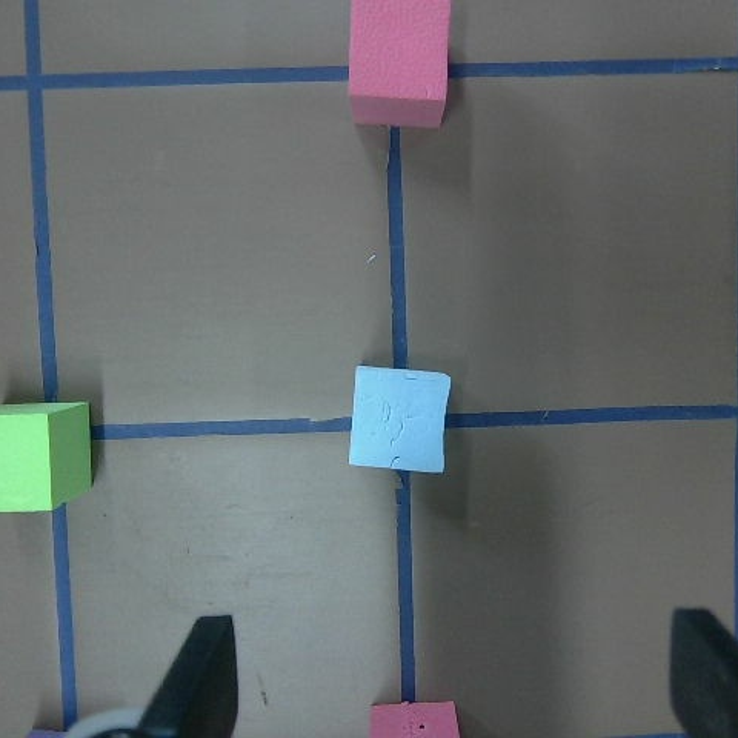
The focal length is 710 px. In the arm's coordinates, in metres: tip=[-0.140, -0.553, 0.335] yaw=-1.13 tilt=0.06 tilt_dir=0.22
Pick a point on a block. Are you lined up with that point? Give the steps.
Block: at (397, 49)
Going straight down, the gripper lands at: (407, 437)
Error right in the image ~ -0.004 m
Error up in the image ~ 0.243 m
Image right, in the arm's axes = (cos(yaw), sin(yaw)) = (cos(-1.13), sin(-1.13)) = (0.427, -0.904)
Image up, in the arm's axes = (-sin(yaw), cos(yaw)) = (0.904, 0.427)
Move = error right * image right + error up * image up = -0.004 * (0.427, -0.904) + 0.243 * (0.904, 0.427) = (0.218, 0.107) m
Goal = tip + move = (-0.140, -0.553) + (0.218, 0.107) = (0.078, -0.446) m
Distance to move = sqrt(0.218**2 + 0.107**2) = 0.243 m
Lined up (within 0.02 m)? 0.243 >= 0.02, so no
